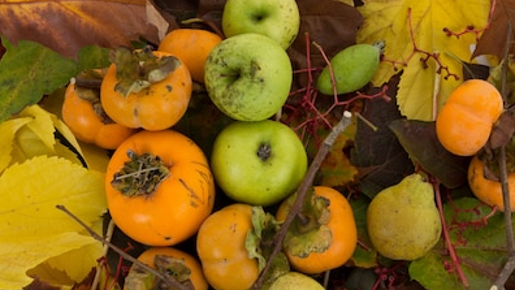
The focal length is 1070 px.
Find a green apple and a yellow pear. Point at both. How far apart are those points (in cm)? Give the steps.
Green apple: pixel (258, 161), depth ≈ 74.9 cm
Yellow pear: pixel (405, 219), depth ≈ 74.1 cm
Gap across the image ≈ 11.0 cm
Depth gap = 74.9 − 74.1 = 0.8 cm
Total distance = √(gap across the image² + depth gap²) = √(11.0² + 0.8²) = 11.0 cm
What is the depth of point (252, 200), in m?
0.763
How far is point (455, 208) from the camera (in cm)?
79.3
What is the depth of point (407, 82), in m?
0.814
